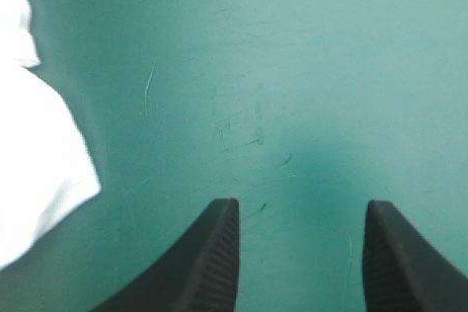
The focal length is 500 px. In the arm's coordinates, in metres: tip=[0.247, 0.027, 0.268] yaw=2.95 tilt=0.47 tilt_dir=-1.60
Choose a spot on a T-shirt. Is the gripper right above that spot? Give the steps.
T-shirt: pixel (13, 169)
Going straight down, the gripper lands at: (321, 188)
Offset right in the image ~ -0.181 m
Offset up in the image ~ 0.009 m
Image right, in the arm's axes = (cos(yaw), sin(yaw)) = (cos(2.95), sin(2.95)) = (-0.982, 0.190)
Image up, in the arm's axes = (-sin(yaw), cos(yaw)) = (-0.190, -0.982)
Move = offset right * image right + offset up * image up = -0.181 * (-0.982, 0.190) + 0.009 * (-0.190, -0.982) = (0.176, -0.043) m
New position = tip + move = (0.247, 0.027) + (0.176, -0.043) = (0.423, -0.016) m
Distance to move = sqrt(0.176**2 + (-0.043)**2) = 0.181 m
Lined up (within 0.02 m)? 0.181 >= 0.02, so no
